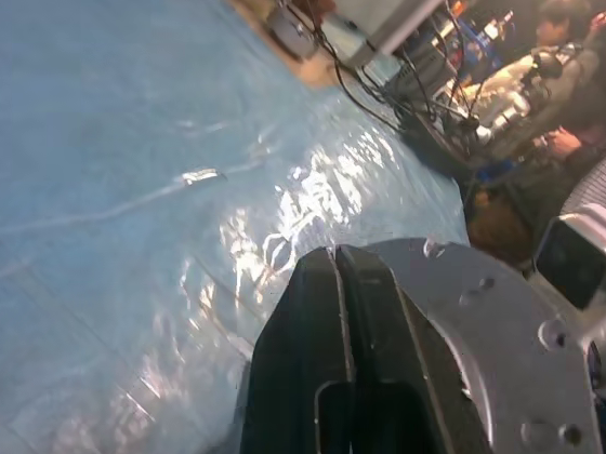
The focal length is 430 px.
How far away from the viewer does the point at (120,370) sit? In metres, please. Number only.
0.149
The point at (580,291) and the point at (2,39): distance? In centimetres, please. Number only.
31.0
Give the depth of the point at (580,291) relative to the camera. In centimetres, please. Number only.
20.1
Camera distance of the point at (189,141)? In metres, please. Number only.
0.275
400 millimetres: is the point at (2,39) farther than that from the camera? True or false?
false
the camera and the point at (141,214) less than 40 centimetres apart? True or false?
true
